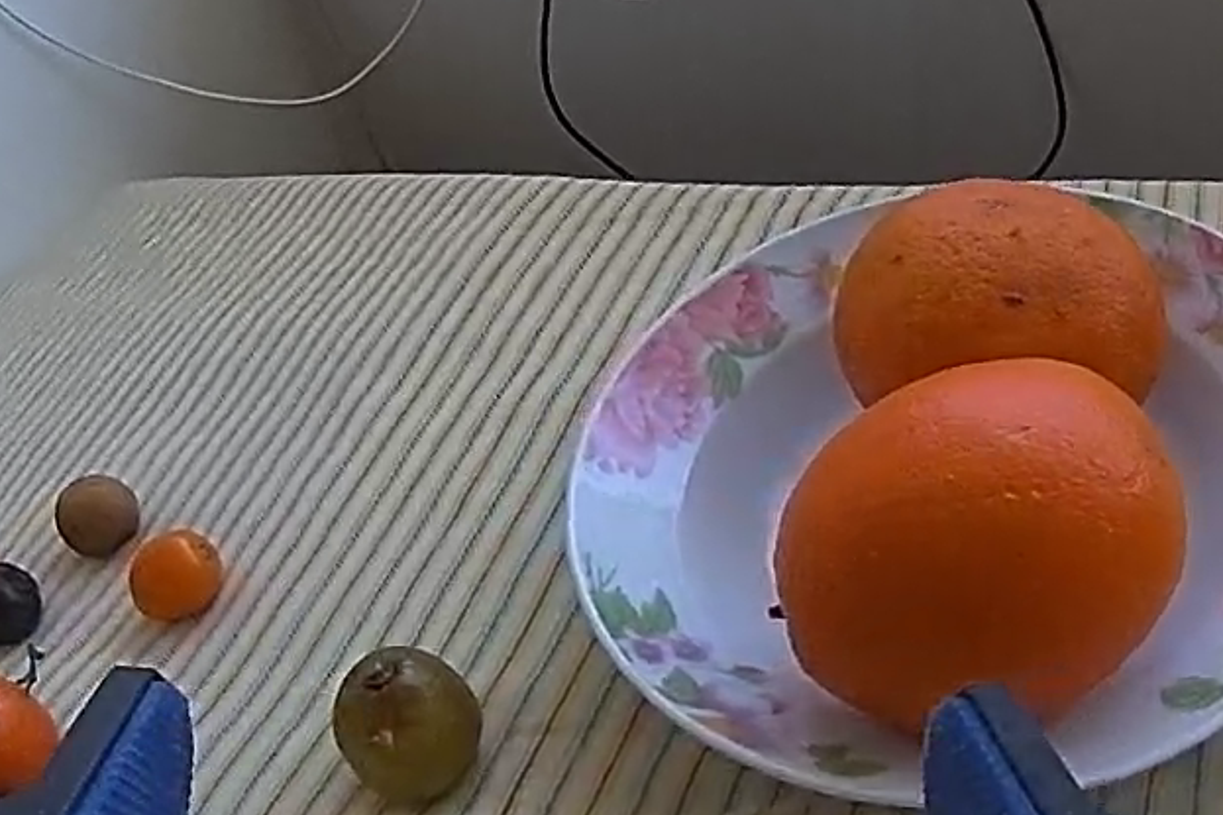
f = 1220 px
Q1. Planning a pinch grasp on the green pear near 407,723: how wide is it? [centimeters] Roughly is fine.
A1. 4

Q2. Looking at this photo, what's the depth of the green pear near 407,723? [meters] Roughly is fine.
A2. 0.25

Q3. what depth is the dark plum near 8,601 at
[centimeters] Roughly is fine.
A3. 34

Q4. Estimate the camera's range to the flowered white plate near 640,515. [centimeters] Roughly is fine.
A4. 27

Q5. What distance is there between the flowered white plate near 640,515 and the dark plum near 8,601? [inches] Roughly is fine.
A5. 8

